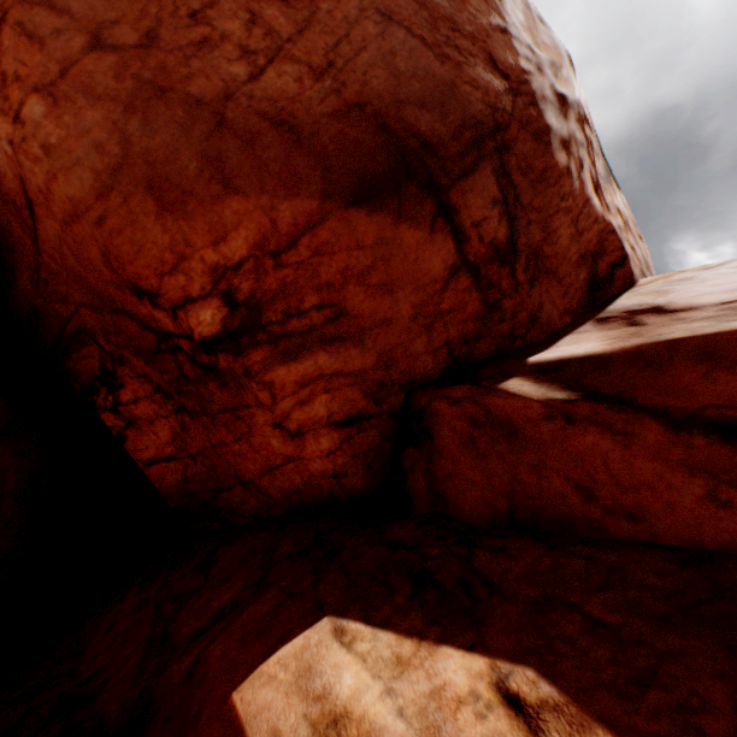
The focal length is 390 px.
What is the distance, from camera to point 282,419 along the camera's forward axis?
17.9 feet

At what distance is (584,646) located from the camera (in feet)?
9.52

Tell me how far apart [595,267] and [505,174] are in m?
2.72

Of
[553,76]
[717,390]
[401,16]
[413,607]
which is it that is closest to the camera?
[413,607]

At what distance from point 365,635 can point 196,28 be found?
7.18 metres

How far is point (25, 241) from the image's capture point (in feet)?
18.5

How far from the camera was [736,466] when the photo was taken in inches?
137

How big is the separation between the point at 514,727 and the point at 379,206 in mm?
5066

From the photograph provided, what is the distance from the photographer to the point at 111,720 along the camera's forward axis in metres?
3.79

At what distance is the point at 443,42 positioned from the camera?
5.20m

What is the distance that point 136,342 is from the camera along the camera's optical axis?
571cm

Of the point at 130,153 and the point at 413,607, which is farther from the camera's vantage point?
the point at 130,153

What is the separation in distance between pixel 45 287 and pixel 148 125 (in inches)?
121

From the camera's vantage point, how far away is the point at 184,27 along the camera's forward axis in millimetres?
4865

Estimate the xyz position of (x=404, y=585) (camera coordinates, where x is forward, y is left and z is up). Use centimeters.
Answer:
(384, -36, -218)

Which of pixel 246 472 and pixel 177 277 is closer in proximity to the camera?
pixel 177 277

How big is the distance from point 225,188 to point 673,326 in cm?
582

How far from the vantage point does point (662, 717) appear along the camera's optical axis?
242 centimetres

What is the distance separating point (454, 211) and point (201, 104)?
134 inches

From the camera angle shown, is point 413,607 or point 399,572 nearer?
point 413,607

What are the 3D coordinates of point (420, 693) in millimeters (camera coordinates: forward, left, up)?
(2865, -393, -2435)

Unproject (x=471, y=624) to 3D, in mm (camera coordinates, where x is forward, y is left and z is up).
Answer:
(3302, -888, -2209)

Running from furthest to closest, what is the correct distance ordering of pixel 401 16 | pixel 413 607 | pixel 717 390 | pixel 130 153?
pixel 401 16, pixel 130 153, pixel 717 390, pixel 413 607
